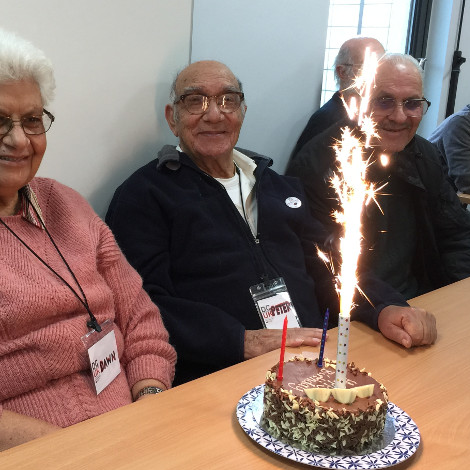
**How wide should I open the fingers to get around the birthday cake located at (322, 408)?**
Approx. 0.5 feet

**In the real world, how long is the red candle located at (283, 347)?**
Approx. 0.3 feet

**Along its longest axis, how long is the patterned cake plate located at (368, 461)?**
Approx. 0.8 feet

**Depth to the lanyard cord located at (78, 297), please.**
Approx. 5.2 feet

